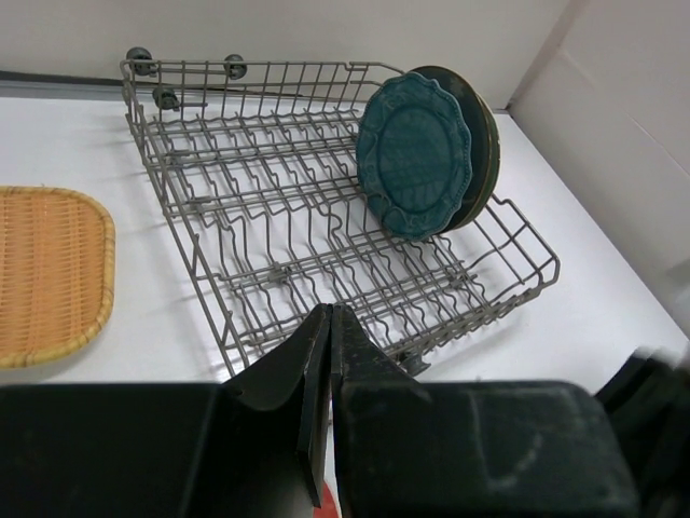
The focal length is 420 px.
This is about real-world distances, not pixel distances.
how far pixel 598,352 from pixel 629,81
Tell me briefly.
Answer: Measured point to point, pixel 598,352 and pixel 629,81 are 51.3cm apart.
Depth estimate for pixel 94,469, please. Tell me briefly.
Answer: Looking through the camera, pixel 94,469 is about 3.0cm away.
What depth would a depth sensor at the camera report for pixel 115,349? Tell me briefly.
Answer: Measured from the camera, pixel 115,349 is 39.3cm away.
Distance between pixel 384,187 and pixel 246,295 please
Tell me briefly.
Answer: Taking depth into account, pixel 384,187 and pixel 246,295 are 24.9cm apart.
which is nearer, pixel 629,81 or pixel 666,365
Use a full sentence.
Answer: Between pixel 629,81 and pixel 666,365, the one that comes first in depth is pixel 666,365.
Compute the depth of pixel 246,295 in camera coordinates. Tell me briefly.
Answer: In camera coordinates, pixel 246,295 has a depth of 46.7cm.
